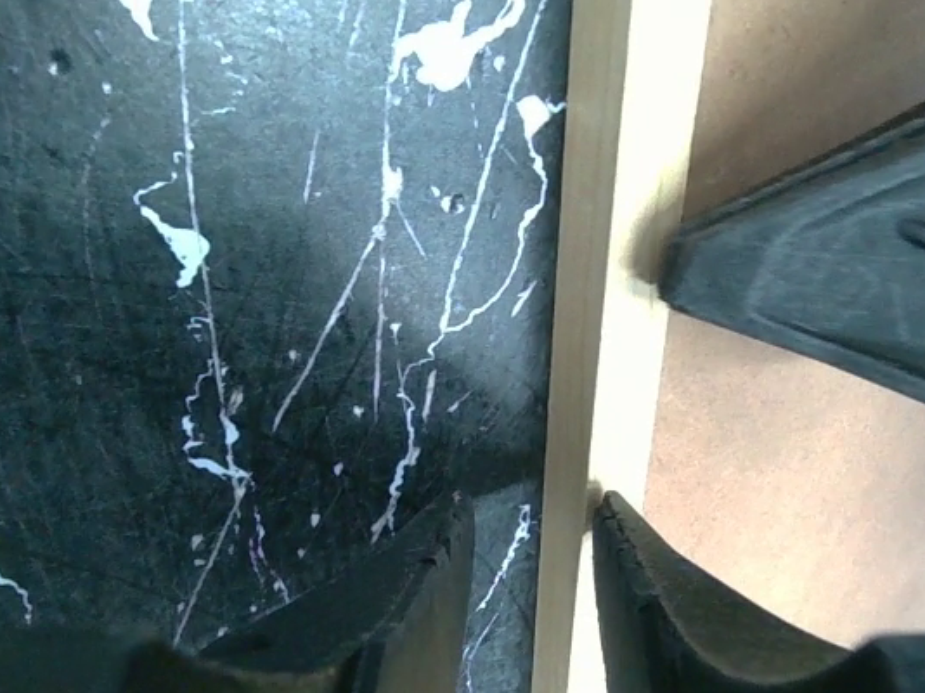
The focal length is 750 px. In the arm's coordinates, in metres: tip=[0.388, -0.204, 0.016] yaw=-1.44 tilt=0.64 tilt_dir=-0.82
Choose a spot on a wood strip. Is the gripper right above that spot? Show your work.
Wood strip: at (636, 54)
Where the gripper would land: (508, 483)
Gap right in the image ≈ 0.014 m
Gap up in the image ≈ 0.082 m
Image right, in the arm's axes = (cos(yaw), sin(yaw)) = (cos(-1.44), sin(-1.44)) = (0.130, -0.991)
Image up, in the arm's axes = (-sin(yaw), cos(yaw)) = (0.991, 0.130)
Move = gap right × image right + gap up × image up = 0.014 × (0.130, -0.991) + 0.082 × (0.991, 0.130) = (0.083, -0.003) m
Goal = tip + move = (0.388, -0.204) + (0.083, -0.003) = (0.471, -0.207) m
Distance to move = √(0.083² + (-0.003)²) = 0.083 m
Lined up (within 0.02 m)? 0.083 ≥ 0.02, so no
